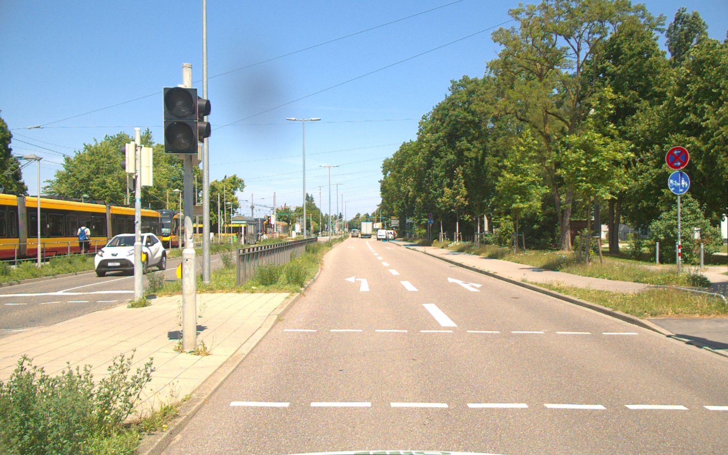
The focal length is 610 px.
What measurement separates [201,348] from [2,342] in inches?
111

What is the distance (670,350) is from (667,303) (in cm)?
340

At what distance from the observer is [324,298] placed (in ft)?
45.7

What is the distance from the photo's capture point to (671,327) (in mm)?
9694

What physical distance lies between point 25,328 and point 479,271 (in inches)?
662

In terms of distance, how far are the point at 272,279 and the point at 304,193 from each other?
1046 inches

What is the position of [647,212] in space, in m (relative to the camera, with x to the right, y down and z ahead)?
(14.19, -0.55, 31.26)

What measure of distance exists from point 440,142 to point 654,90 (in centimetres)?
2590

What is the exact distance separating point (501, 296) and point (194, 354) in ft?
29.4

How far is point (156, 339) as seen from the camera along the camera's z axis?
805 cm

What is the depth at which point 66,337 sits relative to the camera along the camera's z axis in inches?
331

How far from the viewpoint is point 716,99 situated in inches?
1169

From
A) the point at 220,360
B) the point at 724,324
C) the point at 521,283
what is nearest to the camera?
the point at 220,360

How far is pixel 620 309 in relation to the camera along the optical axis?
1133cm

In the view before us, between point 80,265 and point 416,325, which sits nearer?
point 416,325

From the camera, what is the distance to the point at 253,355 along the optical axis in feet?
24.7

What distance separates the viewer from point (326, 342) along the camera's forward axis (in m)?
8.41

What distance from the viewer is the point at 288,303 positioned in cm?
1192

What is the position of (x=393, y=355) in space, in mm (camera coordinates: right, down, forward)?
(290, 1569, 7636)

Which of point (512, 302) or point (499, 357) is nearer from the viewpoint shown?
point (499, 357)

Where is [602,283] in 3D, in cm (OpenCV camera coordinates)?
(633, 154, 1665)

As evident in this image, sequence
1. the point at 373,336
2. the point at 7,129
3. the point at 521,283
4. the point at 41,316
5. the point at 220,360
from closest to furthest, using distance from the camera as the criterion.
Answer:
the point at 220,360
the point at 373,336
the point at 41,316
the point at 521,283
the point at 7,129

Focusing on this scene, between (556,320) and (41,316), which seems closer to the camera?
(556,320)
